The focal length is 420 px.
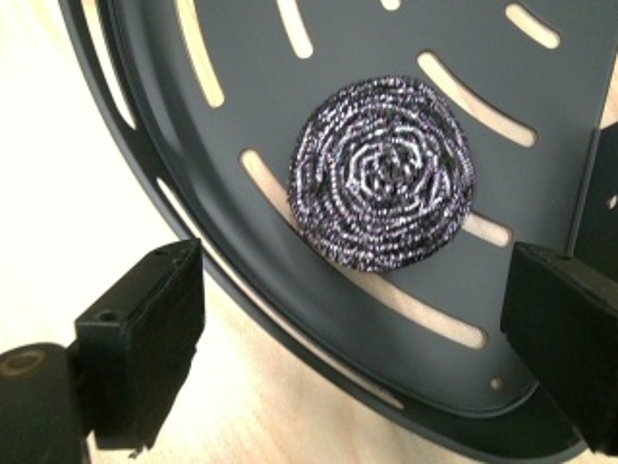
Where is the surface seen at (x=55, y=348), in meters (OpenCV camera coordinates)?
(-0.039, 0.018, 0.065)

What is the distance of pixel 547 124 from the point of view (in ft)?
0.53

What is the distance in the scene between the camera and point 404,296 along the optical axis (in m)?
0.16

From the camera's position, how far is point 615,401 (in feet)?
0.21

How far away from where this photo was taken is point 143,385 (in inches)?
2.66

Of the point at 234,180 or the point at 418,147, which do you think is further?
the point at 234,180

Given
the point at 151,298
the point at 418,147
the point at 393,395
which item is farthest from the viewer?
the point at 393,395

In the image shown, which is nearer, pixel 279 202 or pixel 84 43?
pixel 84 43

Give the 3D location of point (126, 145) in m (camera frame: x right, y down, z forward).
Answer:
(-0.056, -0.026, 0.129)

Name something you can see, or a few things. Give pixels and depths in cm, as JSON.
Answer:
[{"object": "dark quarter-round tray", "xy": [155, 116], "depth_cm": 16.7}, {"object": "scourer", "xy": [383, 173], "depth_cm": 12.6}]

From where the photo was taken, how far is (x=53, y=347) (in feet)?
0.21

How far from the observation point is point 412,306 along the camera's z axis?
0.527 feet

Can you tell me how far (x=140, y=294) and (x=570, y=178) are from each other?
160 millimetres

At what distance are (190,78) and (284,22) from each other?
44mm

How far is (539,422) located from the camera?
0.14m

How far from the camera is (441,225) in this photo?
4.94 inches

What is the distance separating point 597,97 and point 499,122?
39 millimetres

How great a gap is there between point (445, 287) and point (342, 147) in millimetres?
70
